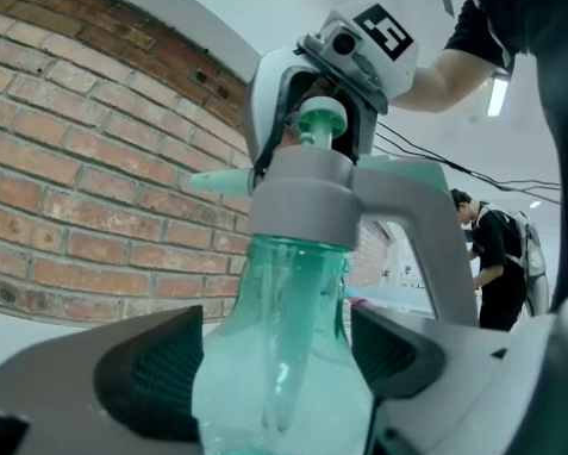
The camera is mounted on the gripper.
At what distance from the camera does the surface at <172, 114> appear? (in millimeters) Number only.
321
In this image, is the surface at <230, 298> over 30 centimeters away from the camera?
Yes.
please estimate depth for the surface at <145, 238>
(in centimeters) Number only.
30.1
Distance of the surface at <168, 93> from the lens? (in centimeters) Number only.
30.5
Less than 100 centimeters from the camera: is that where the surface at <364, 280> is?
No.
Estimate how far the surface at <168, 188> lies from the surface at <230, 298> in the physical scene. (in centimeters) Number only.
31.9
